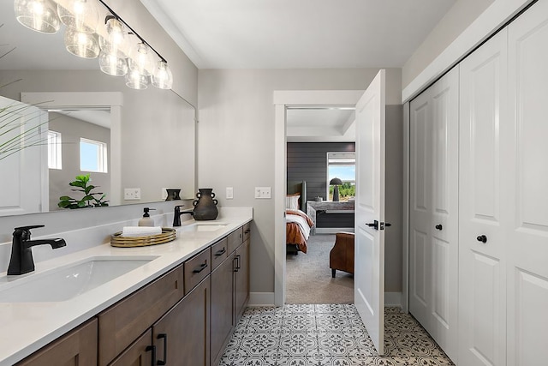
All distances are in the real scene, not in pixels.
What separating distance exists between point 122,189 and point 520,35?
223 centimetres

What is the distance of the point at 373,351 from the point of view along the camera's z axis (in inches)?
85.7

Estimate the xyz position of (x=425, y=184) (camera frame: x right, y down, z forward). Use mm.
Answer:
(1222, 14, 2432)

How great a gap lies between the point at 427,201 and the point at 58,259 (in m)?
2.42

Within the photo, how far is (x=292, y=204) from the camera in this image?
683 cm

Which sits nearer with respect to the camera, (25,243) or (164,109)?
(25,243)

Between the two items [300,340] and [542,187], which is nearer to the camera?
[542,187]

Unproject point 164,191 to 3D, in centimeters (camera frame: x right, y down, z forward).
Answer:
(-86, 7, 238)

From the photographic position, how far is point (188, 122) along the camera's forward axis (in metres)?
2.83

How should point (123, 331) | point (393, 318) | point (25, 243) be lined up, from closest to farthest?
point (123, 331) < point (25, 243) < point (393, 318)

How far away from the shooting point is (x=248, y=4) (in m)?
2.01

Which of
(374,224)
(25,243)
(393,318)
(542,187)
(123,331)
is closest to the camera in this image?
(123,331)

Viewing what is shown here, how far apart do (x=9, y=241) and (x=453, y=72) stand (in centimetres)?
256

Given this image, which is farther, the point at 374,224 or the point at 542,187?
the point at 374,224

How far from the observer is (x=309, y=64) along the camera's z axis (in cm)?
293

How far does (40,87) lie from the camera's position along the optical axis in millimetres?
1268

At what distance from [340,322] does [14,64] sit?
8.91ft

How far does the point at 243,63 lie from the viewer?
2.91 metres

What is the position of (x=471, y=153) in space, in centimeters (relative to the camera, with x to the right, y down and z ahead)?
(118, -17, 181)

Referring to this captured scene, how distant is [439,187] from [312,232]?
202 inches

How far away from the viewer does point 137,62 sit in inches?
73.2

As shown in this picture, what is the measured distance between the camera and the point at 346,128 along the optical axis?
6.06 metres

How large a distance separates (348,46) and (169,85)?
1.53 metres
